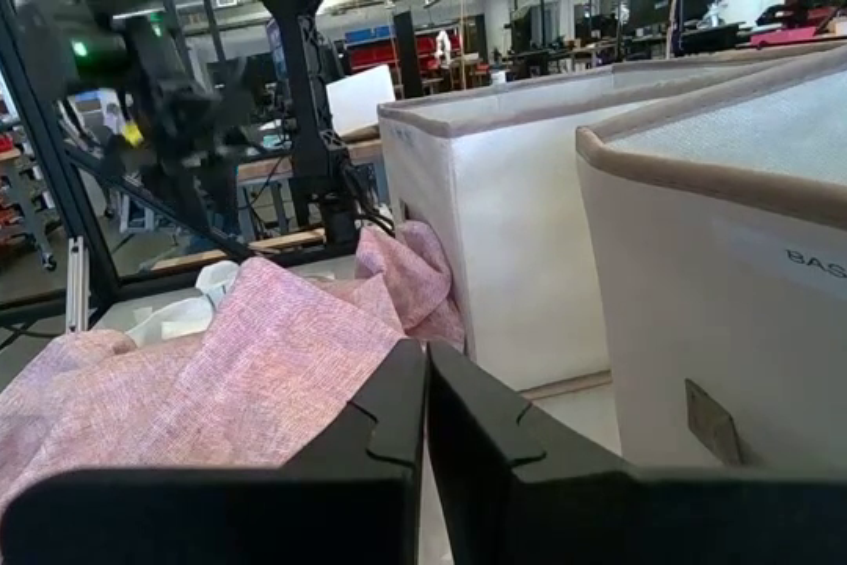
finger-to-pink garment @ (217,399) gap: 8 inches
